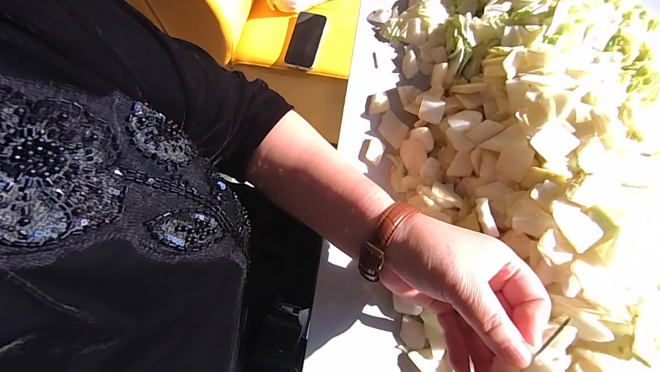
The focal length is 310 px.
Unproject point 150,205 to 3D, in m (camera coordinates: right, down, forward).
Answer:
(-0.103, 0.011, 0.179)

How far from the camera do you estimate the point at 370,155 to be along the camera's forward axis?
0.339m

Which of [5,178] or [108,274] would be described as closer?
[5,178]

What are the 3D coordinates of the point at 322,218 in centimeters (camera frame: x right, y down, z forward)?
(-0.7, 2.8, 27.2)

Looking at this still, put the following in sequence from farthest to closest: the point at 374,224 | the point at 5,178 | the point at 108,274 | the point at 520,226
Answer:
the point at 520,226, the point at 374,224, the point at 108,274, the point at 5,178

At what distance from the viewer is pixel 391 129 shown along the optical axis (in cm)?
34.7

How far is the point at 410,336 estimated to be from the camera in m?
0.285

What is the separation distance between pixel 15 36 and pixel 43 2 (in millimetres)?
22

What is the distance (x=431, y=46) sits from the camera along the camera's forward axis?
1.234 ft

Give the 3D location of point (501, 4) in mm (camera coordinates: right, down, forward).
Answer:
(191, -202, 347)

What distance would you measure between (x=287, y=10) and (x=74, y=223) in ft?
2.672

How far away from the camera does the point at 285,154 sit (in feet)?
0.931

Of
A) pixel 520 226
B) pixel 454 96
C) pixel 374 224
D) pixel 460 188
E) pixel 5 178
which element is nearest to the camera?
pixel 5 178

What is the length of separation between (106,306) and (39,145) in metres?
0.086

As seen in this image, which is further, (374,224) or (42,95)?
(374,224)

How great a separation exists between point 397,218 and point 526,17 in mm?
274

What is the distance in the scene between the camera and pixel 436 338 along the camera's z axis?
10.73 inches

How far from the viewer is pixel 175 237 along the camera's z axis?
0.188 meters

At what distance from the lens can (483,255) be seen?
210 mm

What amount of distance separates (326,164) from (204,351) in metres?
0.161

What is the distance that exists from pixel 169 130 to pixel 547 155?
0.939 ft

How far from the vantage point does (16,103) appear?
142 mm

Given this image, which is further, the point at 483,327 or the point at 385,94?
the point at 385,94
